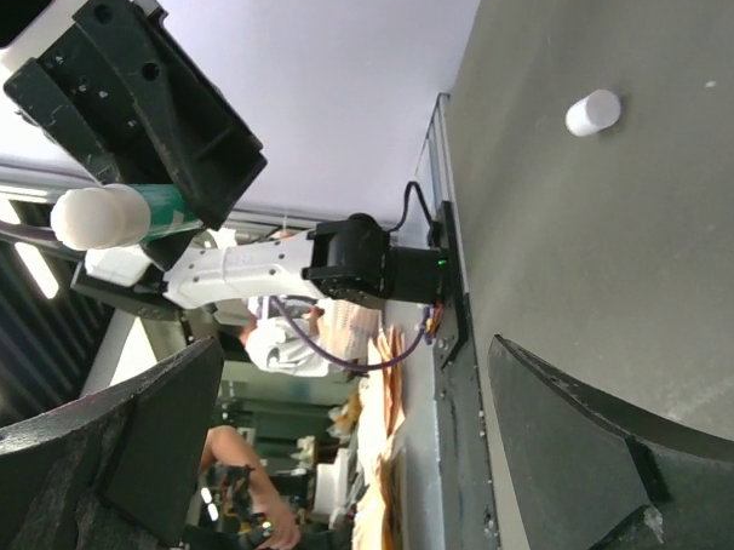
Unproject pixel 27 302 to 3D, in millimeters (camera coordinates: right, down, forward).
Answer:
(-2188, 176, 3018)

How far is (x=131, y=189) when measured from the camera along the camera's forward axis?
14.4cm

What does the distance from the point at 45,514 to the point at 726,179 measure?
9.00 inches

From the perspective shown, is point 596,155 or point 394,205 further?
point 394,205

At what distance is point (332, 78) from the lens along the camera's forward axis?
678 mm

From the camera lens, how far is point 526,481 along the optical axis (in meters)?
0.115

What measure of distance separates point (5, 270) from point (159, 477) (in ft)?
11.305

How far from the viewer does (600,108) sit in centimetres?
25.4

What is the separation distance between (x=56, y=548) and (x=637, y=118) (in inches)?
10.93

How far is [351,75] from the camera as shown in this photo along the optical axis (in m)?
0.674

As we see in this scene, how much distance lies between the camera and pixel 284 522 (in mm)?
930

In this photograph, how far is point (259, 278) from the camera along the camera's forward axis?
520 millimetres

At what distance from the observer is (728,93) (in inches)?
7.30

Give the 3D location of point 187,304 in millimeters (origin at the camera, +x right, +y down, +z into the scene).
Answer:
(-218, 36, 573)

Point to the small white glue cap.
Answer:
[594,110]

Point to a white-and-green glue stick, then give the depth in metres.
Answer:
(107, 215), 0.128 metres

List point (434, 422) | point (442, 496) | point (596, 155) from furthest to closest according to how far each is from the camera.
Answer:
point (434, 422) → point (442, 496) → point (596, 155)

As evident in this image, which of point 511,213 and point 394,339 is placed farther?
point 394,339

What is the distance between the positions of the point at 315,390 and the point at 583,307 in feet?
18.683
